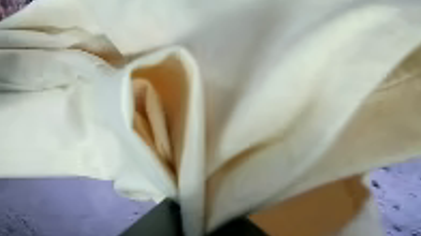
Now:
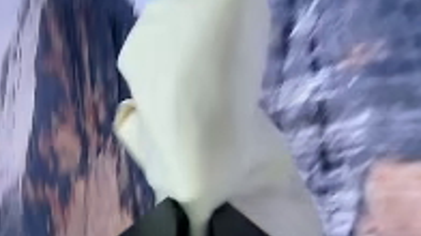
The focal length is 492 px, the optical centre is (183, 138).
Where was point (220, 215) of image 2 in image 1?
on the gripper
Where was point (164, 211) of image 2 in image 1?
on the gripper
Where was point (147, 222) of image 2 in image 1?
on the gripper
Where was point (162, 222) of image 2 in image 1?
on the gripper
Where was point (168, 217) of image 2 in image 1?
on the gripper
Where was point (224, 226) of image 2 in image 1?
on the gripper
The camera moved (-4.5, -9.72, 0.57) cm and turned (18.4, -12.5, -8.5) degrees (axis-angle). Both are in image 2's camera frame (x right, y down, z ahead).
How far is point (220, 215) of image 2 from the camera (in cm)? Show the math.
Same point in image 1: it moves with the camera, so can't triangulate
Depth by eye ≈ 14.2 cm
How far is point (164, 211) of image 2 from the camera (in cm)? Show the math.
Same point in image 1: it moves with the camera, so can't triangulate
Depth by eye ≈ 14.3 cm
